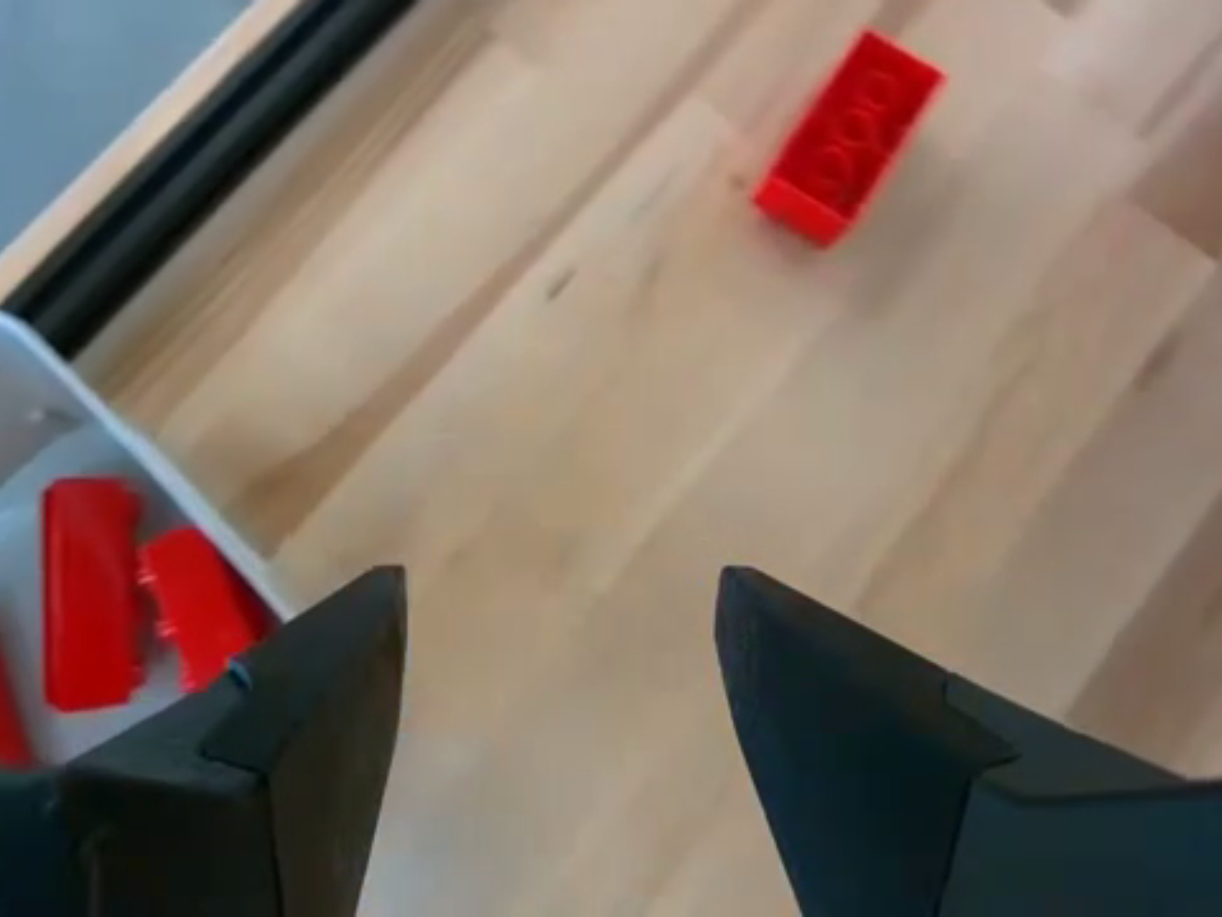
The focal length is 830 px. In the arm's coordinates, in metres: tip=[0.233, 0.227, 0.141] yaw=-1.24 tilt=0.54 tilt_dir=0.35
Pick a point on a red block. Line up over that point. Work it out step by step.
Red block: at (841, 149)
Where the gripper would land: (540, 620)
Error right in the image ≈ 0.100 m
Error up in the image ≈ 0.150 m
Image right, in the arm's axes = (cos(yaw), sin(yaw)) = (cos(-1.24), sin(-1.24)) = (0.325, -0.946)
Image up, in the arm's axes = (-sin(yaw), cos(yaw)) = (0.946, 0.325)
Move = error right * image right + error up * image up = 0.100 * (0.325, -0.946) + 0.150 * (0.946, 0.325) = (0.174, -0.046) m
Target = tip + move = (0.233, 0.227) + (0.174, -0.046) = (0.407, 0.181) m
Distance to move = sqrt(0.174^2 + (-0.046)^2) = 0.180 m
Lined up already (within 0.02 m)? 0.180 >= 0.02, so no
